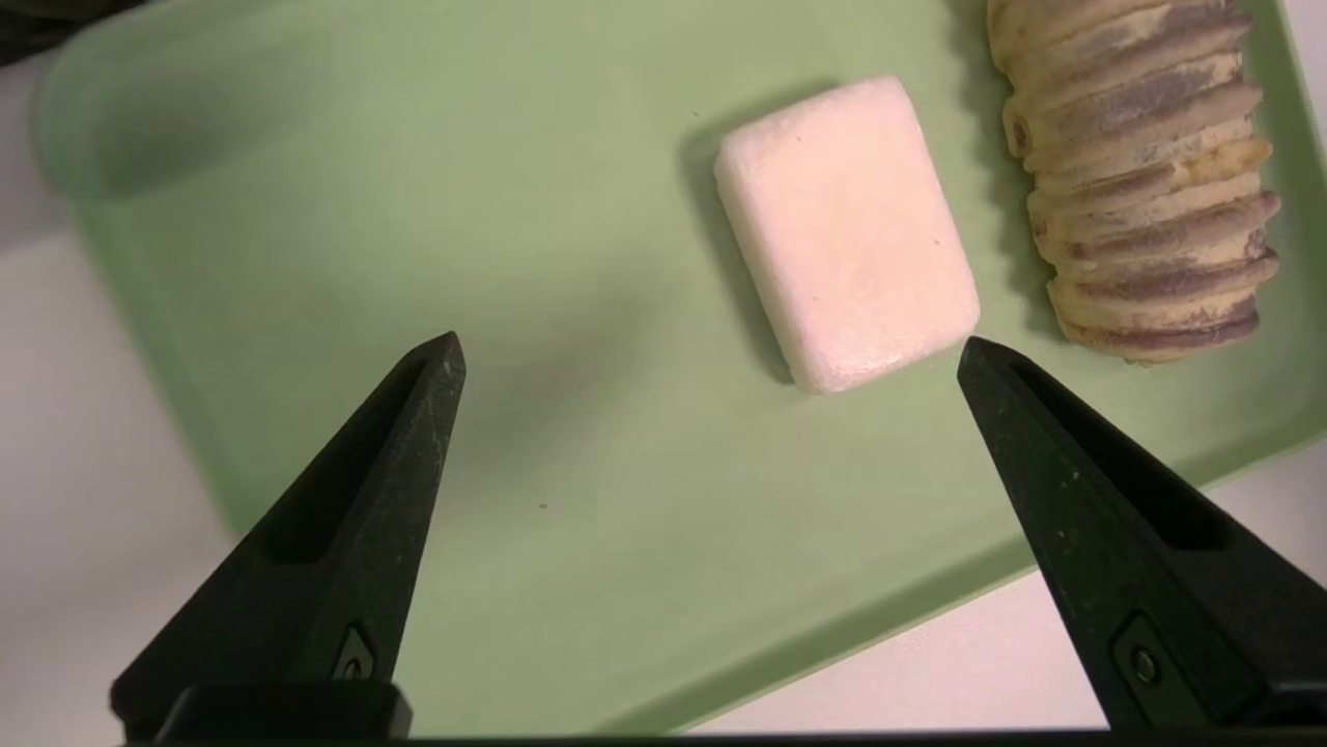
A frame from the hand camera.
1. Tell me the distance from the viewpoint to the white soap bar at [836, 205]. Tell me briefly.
I'd say 19.6 centimetres.
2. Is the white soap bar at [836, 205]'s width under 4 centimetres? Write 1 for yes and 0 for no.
0
